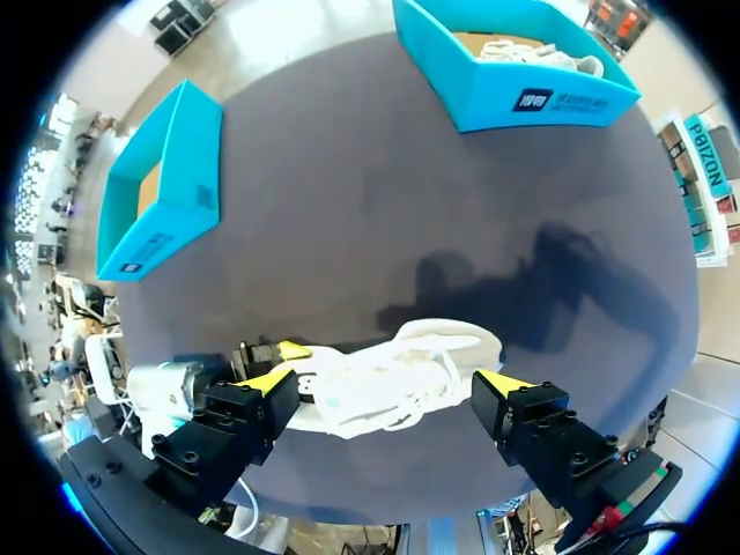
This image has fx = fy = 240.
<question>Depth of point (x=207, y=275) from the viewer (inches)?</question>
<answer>13.4 in.</answer>
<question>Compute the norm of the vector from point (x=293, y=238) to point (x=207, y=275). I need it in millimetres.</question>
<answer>187 mm.</answer>
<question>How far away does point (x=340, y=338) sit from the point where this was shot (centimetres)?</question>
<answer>31.4 cm.</answer>
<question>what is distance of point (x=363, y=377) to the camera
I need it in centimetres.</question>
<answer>20.6 cm.</answer>
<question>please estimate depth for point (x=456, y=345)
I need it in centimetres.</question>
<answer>23.6 cm.</answer>
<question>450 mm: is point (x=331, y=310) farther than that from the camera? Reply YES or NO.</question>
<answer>NO.</answer>
